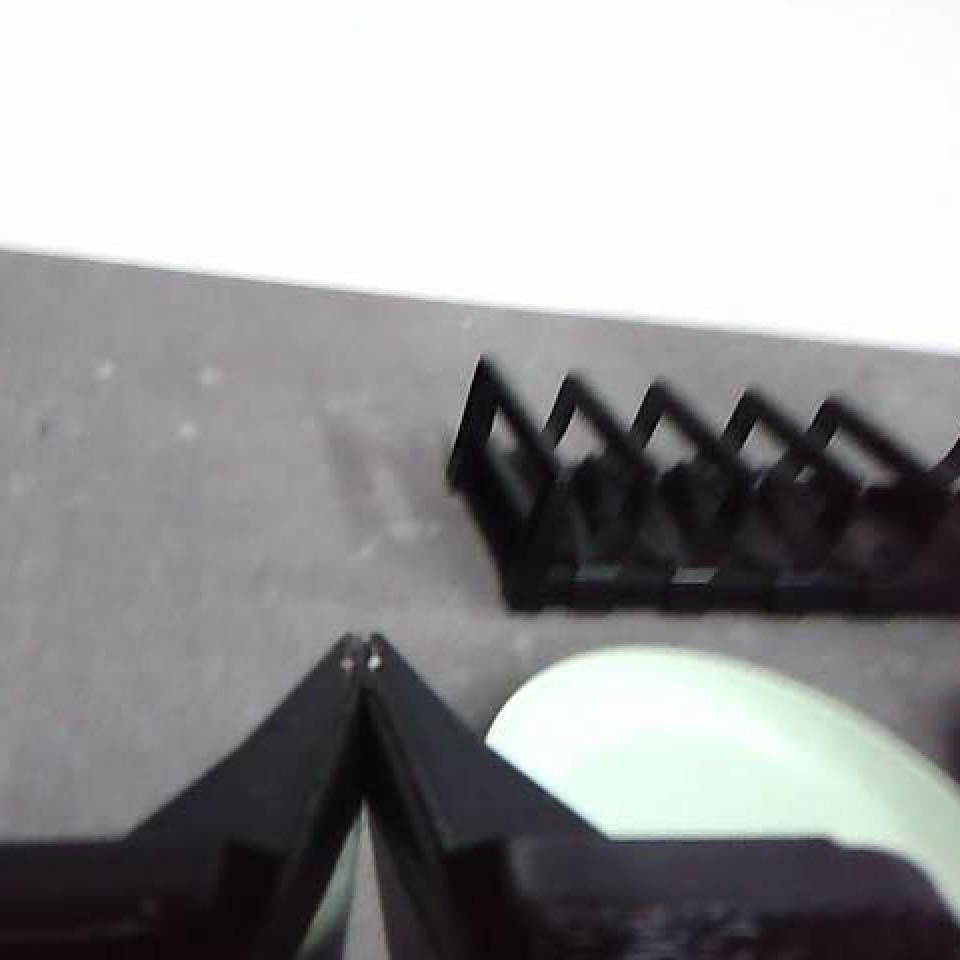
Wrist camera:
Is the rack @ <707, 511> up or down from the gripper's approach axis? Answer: Down.
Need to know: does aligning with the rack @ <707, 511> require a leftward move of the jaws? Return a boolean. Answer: False
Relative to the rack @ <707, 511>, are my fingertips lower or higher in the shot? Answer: Lower.
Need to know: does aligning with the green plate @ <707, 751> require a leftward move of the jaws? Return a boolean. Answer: False
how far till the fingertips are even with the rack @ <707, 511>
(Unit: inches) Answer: 12.2 in.
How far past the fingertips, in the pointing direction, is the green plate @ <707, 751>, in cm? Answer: 18.2 cm.
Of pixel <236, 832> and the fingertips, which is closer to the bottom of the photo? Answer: Pixel <236, 832>.
